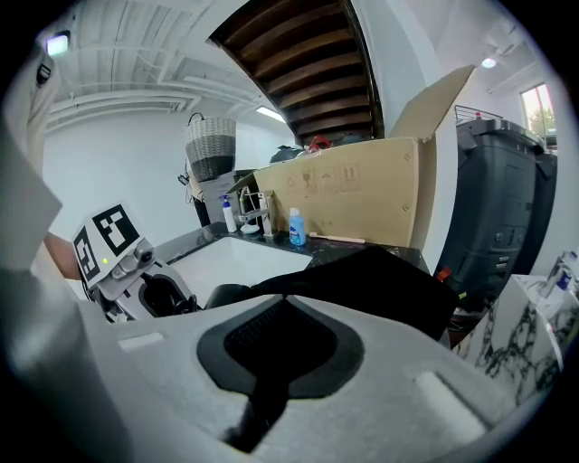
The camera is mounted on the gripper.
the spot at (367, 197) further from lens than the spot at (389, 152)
Yes
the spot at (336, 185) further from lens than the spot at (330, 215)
No
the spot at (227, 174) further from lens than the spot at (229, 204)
Yes
